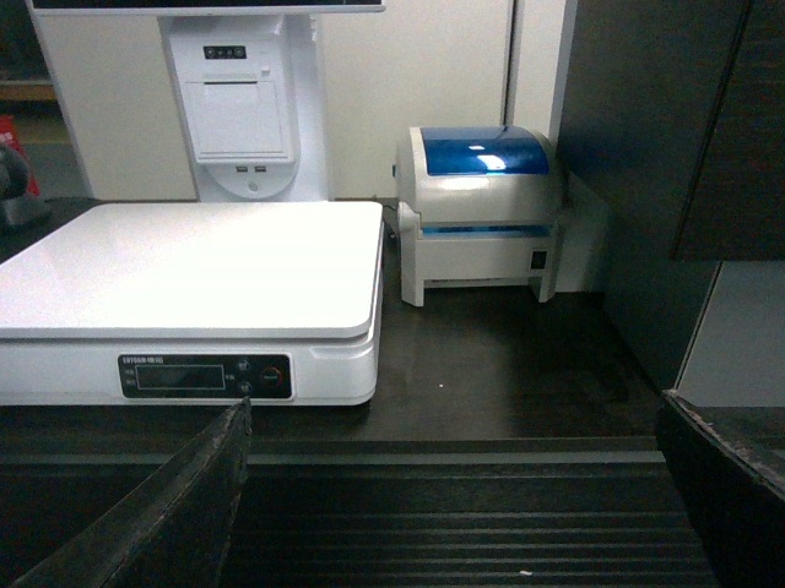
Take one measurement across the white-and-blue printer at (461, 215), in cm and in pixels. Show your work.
Real span: about 16.9 cm
Opposite edges: (399, 217), (568, 212)
Apparent span = sqrt((568 - 399)^2 + (217 - 212)^2) = 169 px
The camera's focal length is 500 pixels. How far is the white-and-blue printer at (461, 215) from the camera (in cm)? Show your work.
Distance from the camera = focal length * real span / apparent span = 500 * 16.9 / 169 = 50.0 cm
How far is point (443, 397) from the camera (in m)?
0.419
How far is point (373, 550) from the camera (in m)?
0.427
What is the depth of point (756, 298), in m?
0.333
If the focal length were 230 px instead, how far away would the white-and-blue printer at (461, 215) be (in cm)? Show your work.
Distance from the camera = focal length * real span / apparent span = 230 * 16.9 / 169 = 23.0 cm
